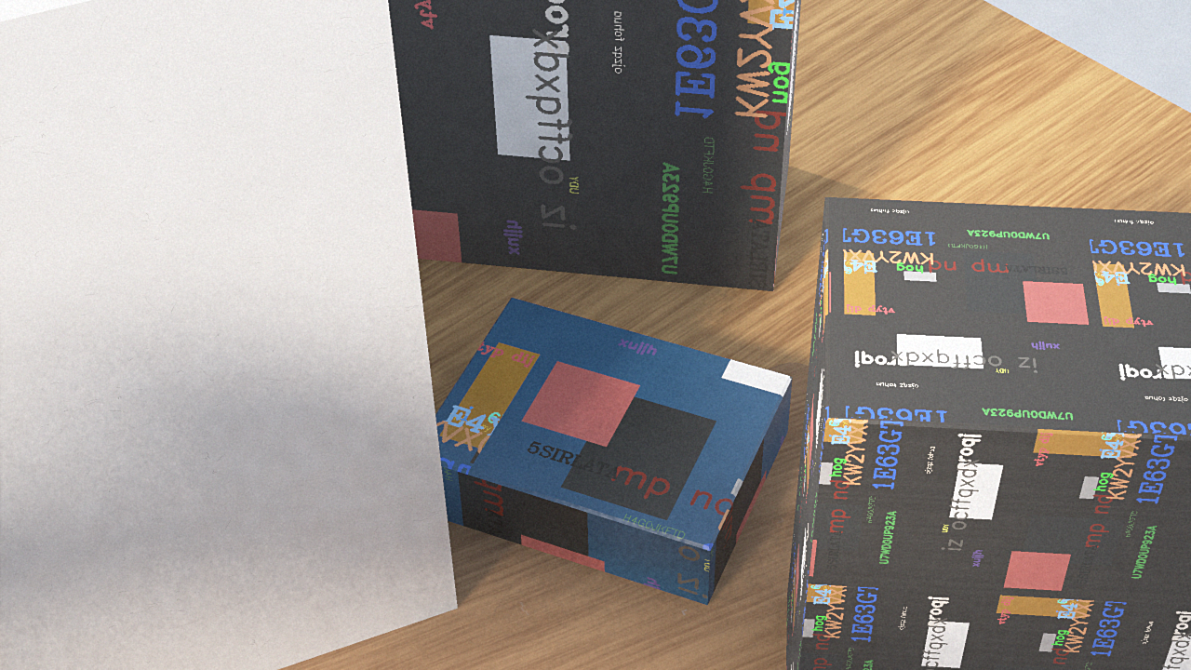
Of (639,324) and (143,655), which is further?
(639,324)

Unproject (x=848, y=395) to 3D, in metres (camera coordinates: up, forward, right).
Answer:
(-0.012, 0.369, 0.051)

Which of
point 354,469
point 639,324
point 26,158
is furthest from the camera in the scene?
point 639,324

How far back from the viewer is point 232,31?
362mm

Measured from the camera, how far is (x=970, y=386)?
0.370 metres

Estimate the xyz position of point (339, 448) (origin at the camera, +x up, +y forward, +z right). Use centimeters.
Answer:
(-2.8, 45.4, -6.3)

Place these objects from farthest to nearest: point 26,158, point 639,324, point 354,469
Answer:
point 639,324
point 354,469
point 26,158

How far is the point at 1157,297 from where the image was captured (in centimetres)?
38.7

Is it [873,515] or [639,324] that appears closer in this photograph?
[873,515]

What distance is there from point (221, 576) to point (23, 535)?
0.056 metres

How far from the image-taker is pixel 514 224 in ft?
1.970

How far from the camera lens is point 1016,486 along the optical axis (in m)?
0.374

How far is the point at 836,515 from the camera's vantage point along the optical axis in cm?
38.5

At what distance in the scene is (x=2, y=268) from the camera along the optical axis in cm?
37.8

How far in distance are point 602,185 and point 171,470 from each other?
0.196 metres

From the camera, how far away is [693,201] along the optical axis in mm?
582

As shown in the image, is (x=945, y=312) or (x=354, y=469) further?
(x=354, y=469)

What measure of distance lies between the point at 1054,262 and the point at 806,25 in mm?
331

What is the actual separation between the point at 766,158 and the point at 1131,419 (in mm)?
220

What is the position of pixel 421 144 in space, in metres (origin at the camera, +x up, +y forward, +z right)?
(0.060, 0.582, -0.055)

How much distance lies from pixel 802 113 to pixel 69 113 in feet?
1.182

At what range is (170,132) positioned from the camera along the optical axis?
372 mm

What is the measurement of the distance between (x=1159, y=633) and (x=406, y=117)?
0.931ft
